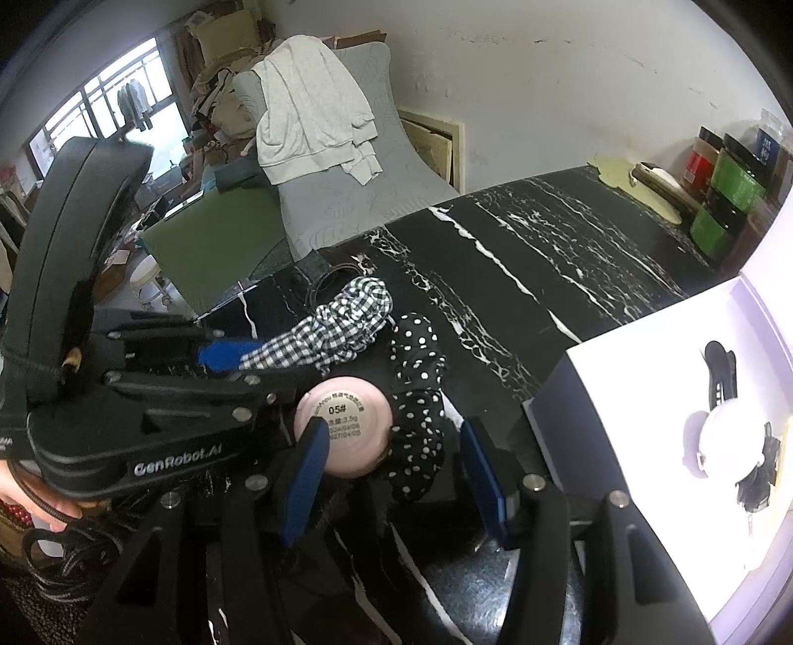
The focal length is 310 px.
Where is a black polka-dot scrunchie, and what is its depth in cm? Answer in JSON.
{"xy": [414, 462], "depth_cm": 12.3}
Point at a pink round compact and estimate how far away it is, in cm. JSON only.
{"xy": [356, 411], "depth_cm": 14.1}
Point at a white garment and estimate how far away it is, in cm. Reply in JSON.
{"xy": [317, 122], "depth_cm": 60.7}
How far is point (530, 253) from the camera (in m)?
0.22
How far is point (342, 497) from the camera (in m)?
0.14
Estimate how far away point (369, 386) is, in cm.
14.8
